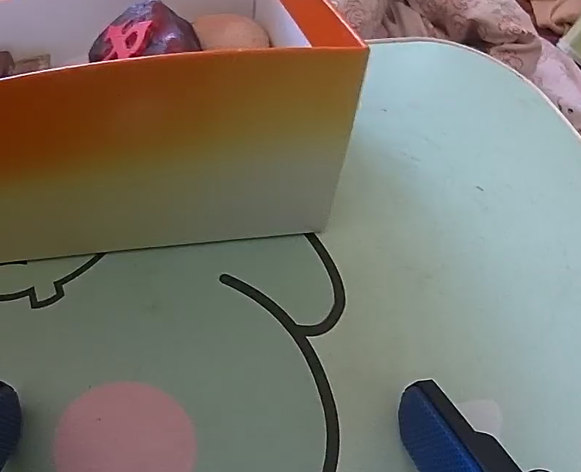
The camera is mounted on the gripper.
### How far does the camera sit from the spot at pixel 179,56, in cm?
8.9cm.

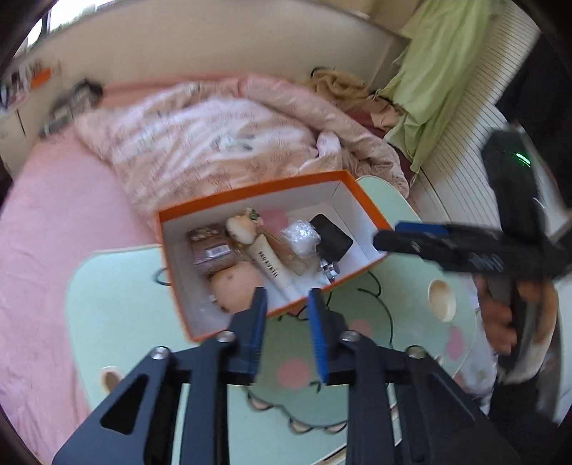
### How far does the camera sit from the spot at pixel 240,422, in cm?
15.7cm.

